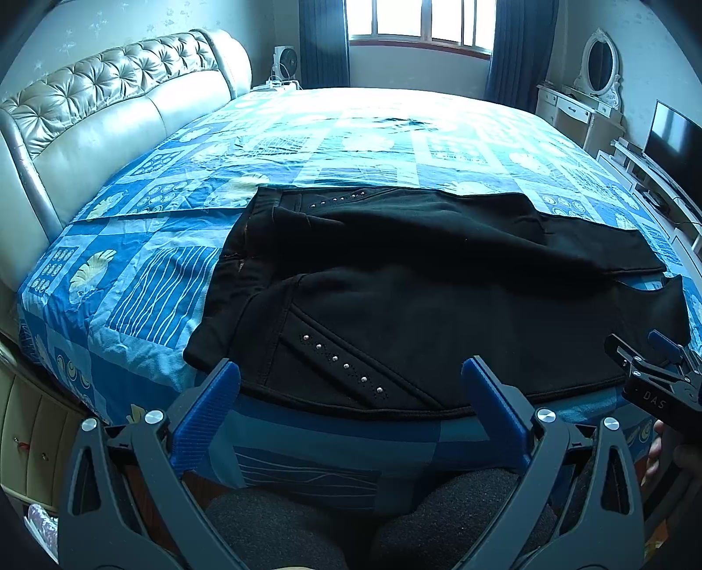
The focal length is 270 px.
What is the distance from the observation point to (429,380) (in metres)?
0.196

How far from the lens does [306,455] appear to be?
0.671 ft

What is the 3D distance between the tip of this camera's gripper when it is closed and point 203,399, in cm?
7.3

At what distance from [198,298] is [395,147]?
20.26 inches

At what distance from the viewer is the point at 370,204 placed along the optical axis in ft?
1.179

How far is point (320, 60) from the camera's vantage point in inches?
82.76

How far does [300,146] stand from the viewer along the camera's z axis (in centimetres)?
58.0

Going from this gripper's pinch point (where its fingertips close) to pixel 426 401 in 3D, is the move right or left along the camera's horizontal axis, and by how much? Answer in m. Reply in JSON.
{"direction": "right", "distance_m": 0.058}

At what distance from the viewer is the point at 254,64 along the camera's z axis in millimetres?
1657

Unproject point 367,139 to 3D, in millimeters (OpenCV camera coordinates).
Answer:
(41, -354, 597)

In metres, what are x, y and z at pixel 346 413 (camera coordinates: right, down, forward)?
(-0.003, 0.098, 0.187)

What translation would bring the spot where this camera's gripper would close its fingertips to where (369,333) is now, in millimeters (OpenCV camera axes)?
(16, 7, 90)

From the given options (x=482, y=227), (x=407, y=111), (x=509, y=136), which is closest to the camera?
(x=482, y=227)

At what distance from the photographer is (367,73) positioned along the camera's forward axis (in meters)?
2.284

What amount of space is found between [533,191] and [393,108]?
648 millimetres

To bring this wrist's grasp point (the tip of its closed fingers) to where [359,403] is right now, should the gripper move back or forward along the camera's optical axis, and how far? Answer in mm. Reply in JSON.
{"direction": "forward", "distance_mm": 59}

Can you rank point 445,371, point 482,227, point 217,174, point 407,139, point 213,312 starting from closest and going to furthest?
point 445,371
point 213,312
point 482,227
point 217,174
point 407,139

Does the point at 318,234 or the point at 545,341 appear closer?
the point at 545,341

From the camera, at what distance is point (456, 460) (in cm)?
18.3

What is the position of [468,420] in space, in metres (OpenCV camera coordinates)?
(0.095, 0.110, 0.183)

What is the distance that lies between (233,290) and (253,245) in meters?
0.068

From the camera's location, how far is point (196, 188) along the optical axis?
473 millimetres

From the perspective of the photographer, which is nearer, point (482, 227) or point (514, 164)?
point (482, 227)

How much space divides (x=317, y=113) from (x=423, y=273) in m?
0.830

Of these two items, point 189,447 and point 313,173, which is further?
point 313,173

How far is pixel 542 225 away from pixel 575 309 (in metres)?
0.166

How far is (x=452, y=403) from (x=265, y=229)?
267 millimetres
